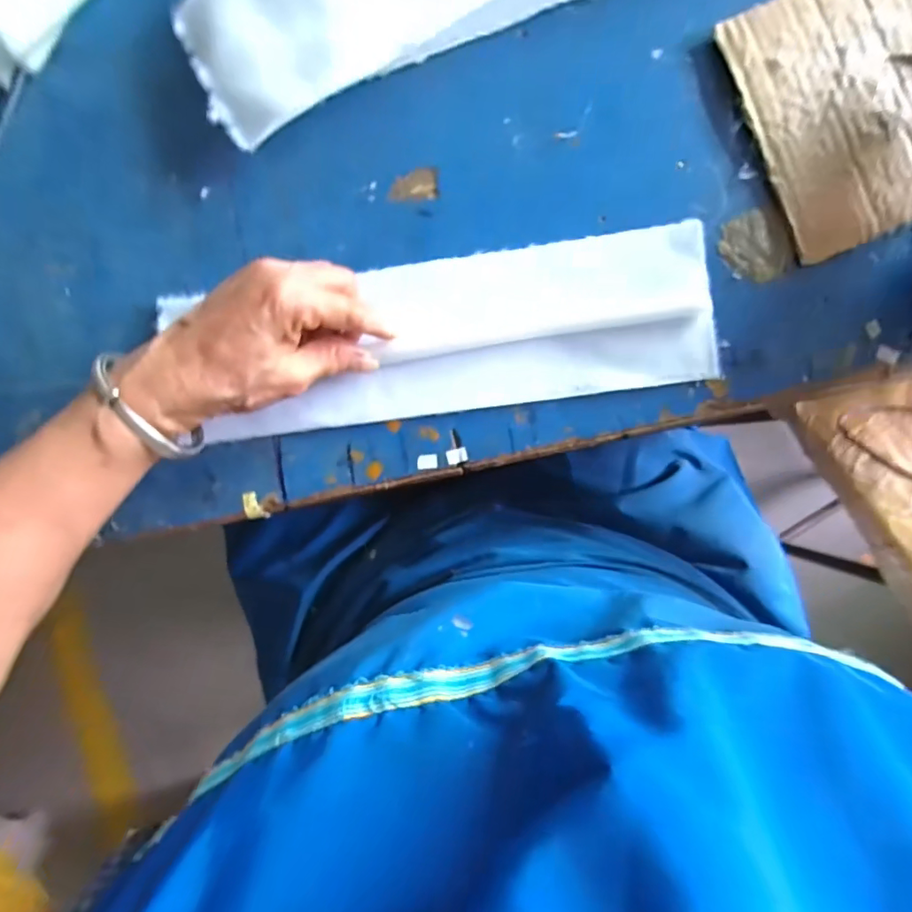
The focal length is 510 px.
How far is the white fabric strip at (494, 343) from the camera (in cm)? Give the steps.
Opposite edges: (204, 425), (719, 350)
True size ≈ 31.3 cm
Apparent size = √((719 - 204)² + (425 - 350)²) = 520 px
Depth = focal length · true size / apparent size = 510 · 31.3 / 520 = 30.7 cm
